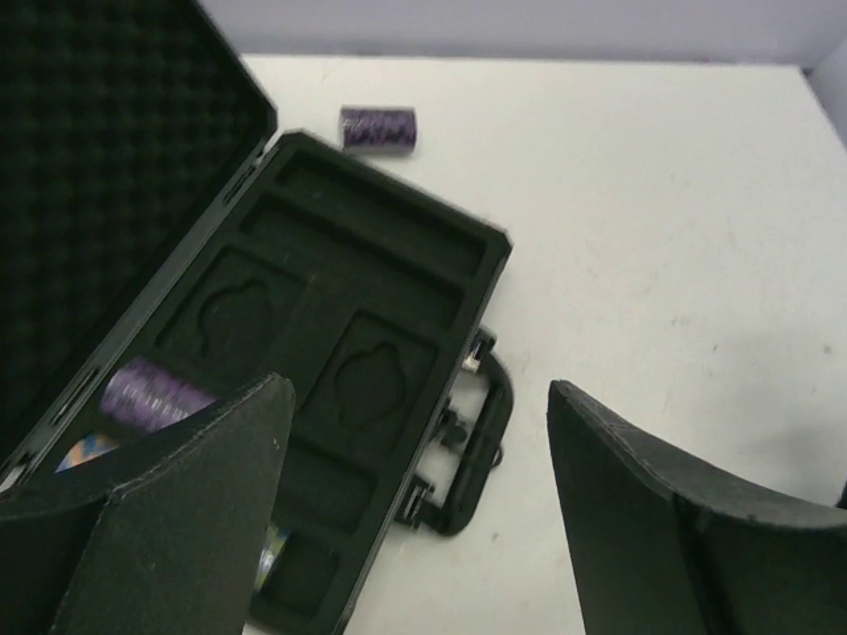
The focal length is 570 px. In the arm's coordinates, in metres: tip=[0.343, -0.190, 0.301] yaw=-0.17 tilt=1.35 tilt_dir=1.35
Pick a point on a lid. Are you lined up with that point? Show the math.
Lid: at (74, 113)
Going straight down, the gripper lands at: (337, 515)
Offset right in the image ≈ -0.189 m
Offset up in the image ≈ 0.220 m
Image right, in the arm's axes = (cos(yaw), sin(yaw)) = (cos(-0.17), sin(-0.17)) = (0.986, -0.169)
Image up, in the arm's axes = (-sin(yaw), cos(yaw)) = (0.169, 0.986)
Move = offset right × image right + offset up × image up = -0.189 × (0.986, -0.169) + 0.220 × (0.169, 0.986) = (-0.149, 0.249) m
New position = tip + move = (0.343, -0.190) + (-0.149, 0.249) = (0.194, 0.059) m
Length of the move = √((-0.149)² + 0.249²) = 0.290 m
Lined up (within 0.02 m)? 0.290 ≥ 0.02, so no
